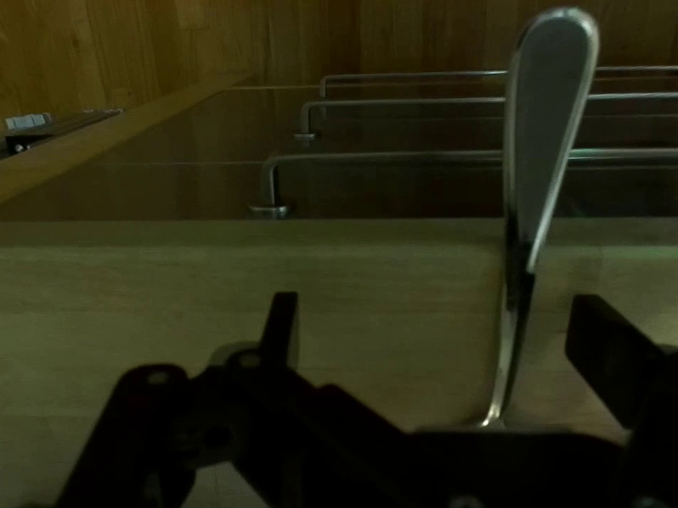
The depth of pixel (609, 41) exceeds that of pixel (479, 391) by 780 mm.
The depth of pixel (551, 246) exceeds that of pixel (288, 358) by 24 mm.
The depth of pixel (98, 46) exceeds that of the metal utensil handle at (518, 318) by 840 mm.
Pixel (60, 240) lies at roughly 163 mm from the camera.
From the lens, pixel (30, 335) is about 172 mm away.
